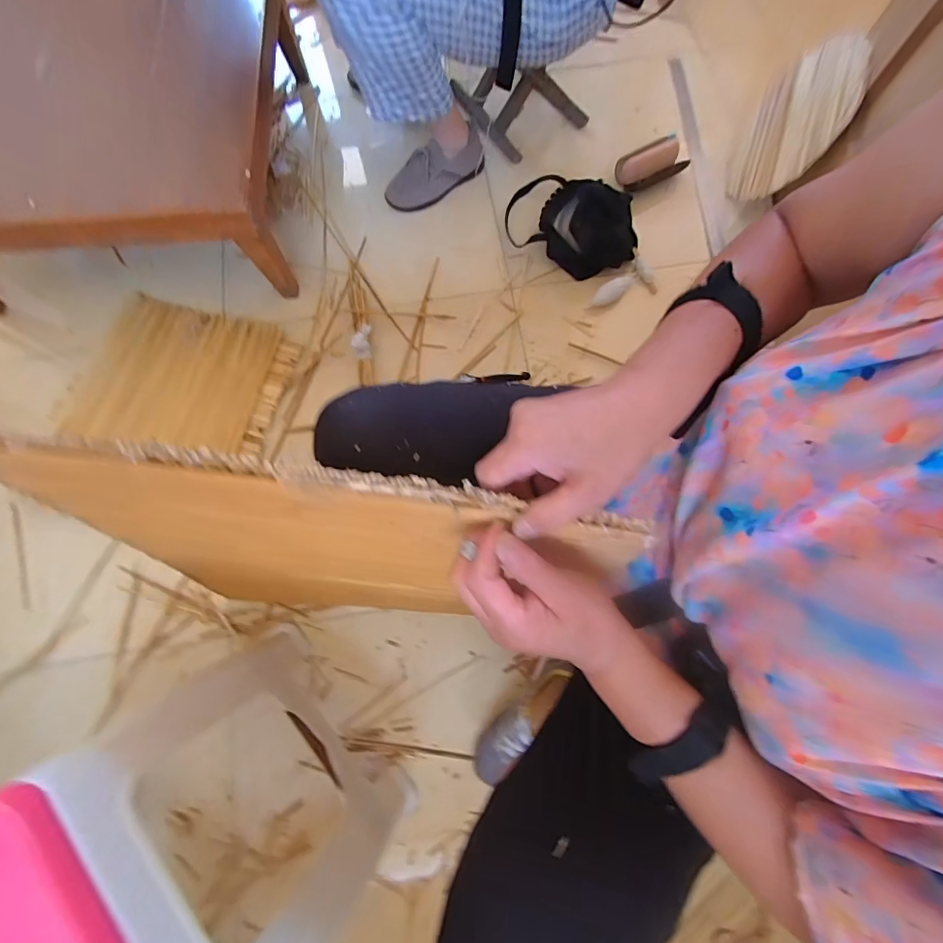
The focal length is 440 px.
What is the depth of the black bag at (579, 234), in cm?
87.9
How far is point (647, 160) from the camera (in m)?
0.92
